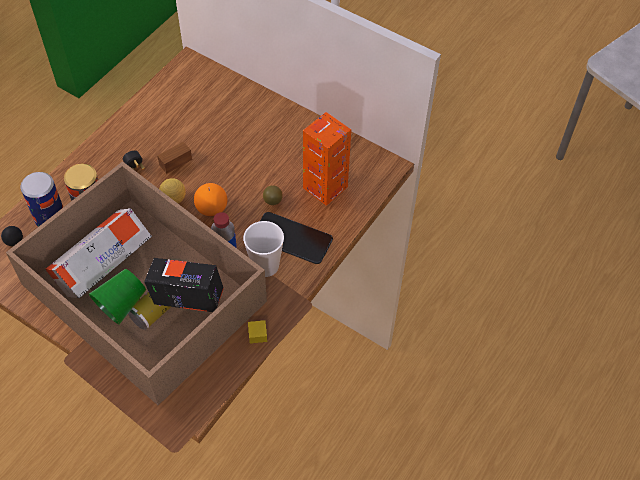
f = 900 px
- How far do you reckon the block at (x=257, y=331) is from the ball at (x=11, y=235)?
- About 0.6 m.
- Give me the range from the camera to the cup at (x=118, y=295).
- About 1.7 m.
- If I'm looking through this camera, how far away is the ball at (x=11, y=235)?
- About 1.9 m.
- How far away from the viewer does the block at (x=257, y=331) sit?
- About 1.8 m.
